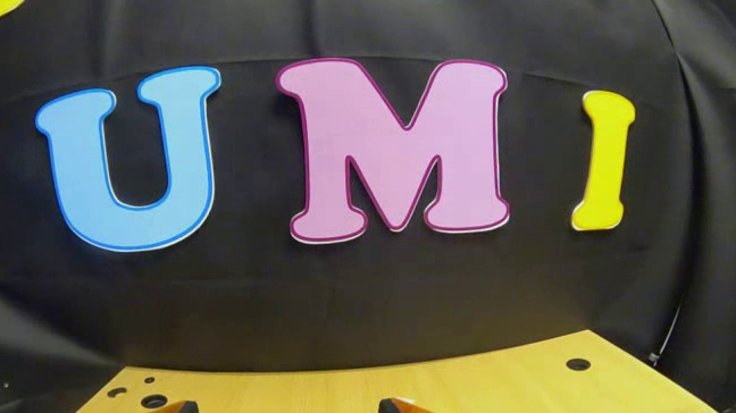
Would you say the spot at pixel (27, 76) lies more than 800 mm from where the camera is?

nope

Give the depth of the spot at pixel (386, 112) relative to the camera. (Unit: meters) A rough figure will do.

From the lens, the spot at pixel (386, 112) is about 0.53 m away.

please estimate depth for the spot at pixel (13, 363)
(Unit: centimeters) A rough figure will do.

The camera is separated from the spot at pixel (13, 363) by 42 cm.

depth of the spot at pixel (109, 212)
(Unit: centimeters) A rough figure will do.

The spot at pixel (109, 212) sits 48 cm from the camera.

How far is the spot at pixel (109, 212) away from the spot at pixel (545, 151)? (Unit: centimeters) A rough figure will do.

The direct distance between the spot at pixel (109, 212) and the spot at pixel (545, 151) works out to 75 cm.

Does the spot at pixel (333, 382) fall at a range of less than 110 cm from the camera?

yep

